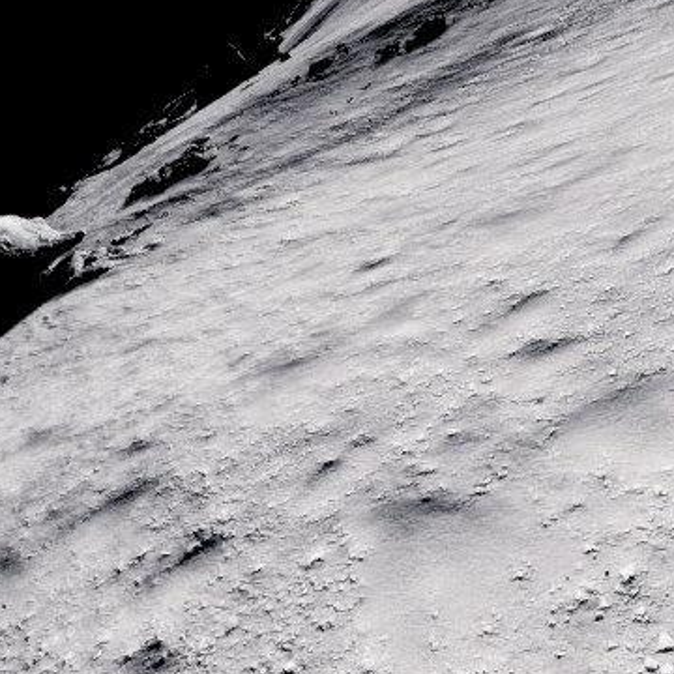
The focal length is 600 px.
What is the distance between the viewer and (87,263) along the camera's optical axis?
22.9m

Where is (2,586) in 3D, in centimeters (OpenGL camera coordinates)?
(-385, -279, -755)

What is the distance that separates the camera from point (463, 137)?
15.8 metres

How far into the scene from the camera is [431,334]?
725cm

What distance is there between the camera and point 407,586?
4.36 meters

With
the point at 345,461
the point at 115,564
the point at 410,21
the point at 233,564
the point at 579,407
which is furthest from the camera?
the point at 410,21

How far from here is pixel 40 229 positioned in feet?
79.8

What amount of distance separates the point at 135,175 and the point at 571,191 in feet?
117

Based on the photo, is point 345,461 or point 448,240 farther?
point 448,240

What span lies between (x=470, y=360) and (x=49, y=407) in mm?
9735

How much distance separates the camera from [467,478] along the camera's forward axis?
490 cm

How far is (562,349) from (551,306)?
86 centimetres

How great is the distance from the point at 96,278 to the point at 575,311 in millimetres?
18822

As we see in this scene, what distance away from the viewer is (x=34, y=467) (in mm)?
10244

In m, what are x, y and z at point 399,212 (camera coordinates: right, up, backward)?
(1.36, 2.75, -12.62)

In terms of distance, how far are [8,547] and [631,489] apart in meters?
7.66

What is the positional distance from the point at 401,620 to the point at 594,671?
1.26 meters

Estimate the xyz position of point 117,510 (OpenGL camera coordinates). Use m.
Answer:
(-2.64, -2.00, -7.68)

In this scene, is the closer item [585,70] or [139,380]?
[139,380]

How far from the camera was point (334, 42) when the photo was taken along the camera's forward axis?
41.7 metres

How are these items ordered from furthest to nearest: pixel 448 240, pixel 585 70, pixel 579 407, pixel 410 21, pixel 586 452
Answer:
pixel 410 21 → pixel 585 70 → pixel 448 240 → pixel 579 407 → pixel 586 452

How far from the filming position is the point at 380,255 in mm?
10740

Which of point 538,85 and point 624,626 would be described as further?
point 538,85
